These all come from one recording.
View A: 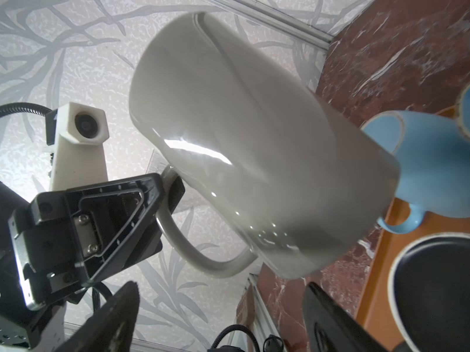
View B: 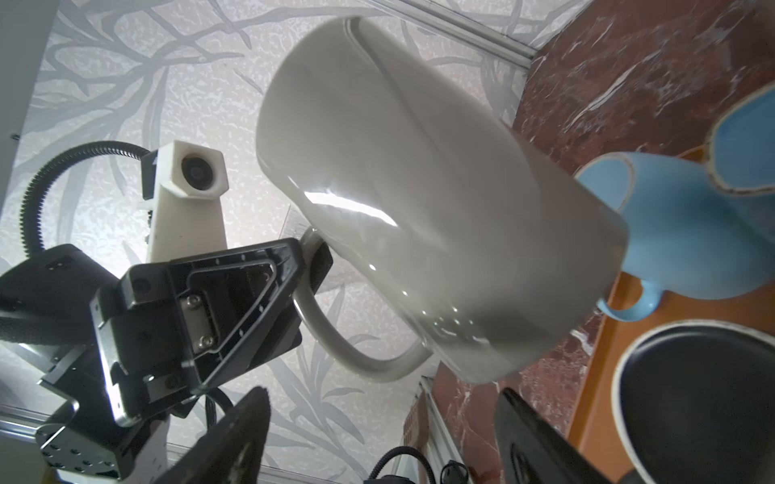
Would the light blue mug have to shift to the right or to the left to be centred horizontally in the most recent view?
left

